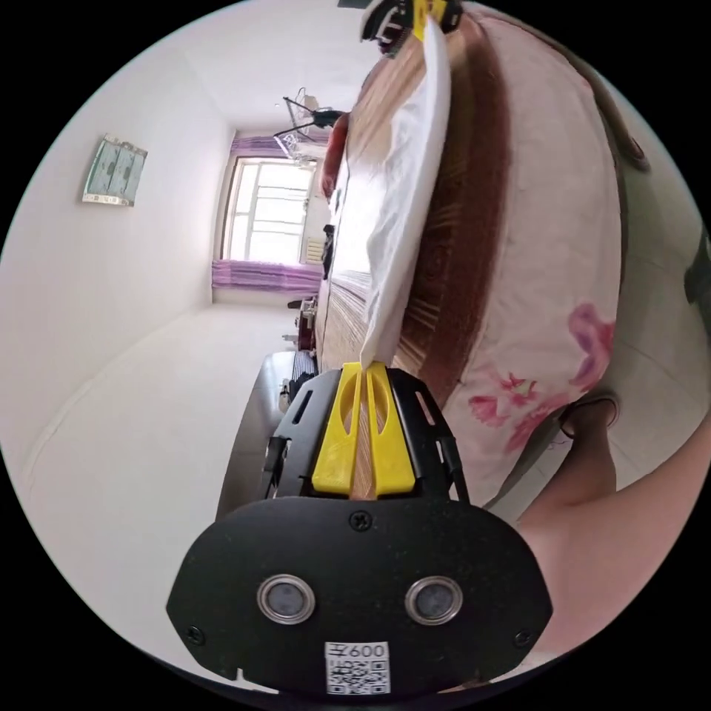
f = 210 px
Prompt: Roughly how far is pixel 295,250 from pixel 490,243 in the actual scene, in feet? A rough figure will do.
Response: 16 feet

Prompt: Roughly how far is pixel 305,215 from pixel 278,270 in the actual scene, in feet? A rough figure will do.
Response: 4 feet

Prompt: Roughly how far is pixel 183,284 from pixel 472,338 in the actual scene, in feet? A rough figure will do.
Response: 15 feet

